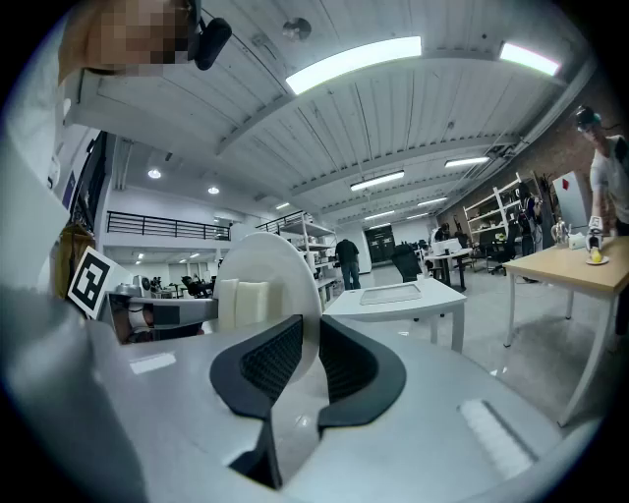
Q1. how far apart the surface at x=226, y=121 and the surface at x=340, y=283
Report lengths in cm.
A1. The distance is about 380.5 centimeters.

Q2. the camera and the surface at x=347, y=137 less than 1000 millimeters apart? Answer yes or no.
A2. No

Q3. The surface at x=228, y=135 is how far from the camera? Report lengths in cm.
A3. Approximately 147.1 centimeters.

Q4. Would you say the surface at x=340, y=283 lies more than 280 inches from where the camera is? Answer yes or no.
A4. No

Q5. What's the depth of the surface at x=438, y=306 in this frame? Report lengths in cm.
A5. The surface at x=438, y=306 sits about 54.1 centimeters away.

